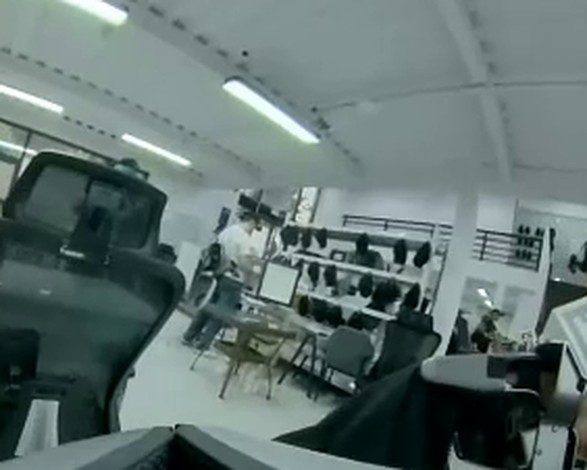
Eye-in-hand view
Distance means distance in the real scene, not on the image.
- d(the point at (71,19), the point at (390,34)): 9 ft.
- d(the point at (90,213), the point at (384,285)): 12 ft.
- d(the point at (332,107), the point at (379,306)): 7 ft.
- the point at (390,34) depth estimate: 7 ft.
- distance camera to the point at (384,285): 12 ft.
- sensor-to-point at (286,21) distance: 8 ft.
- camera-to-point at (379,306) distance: 12 ft.
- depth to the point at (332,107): 11 ft.
